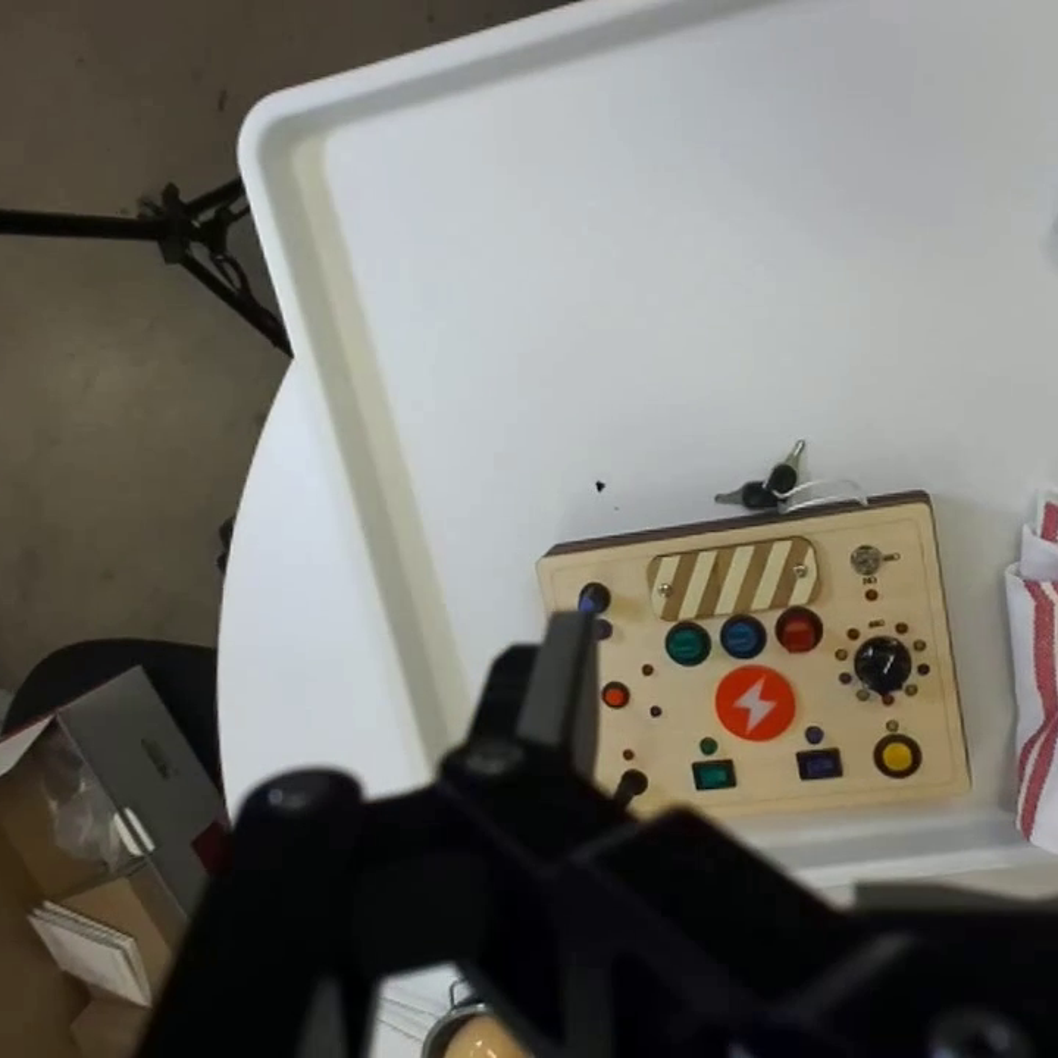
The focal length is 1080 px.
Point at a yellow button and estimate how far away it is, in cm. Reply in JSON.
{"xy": [900, 756], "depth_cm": 53.1}
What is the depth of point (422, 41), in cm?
133.9
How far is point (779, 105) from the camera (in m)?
0.49
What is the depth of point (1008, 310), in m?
0.50
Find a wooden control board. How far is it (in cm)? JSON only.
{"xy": [688, 692], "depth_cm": 54.4}
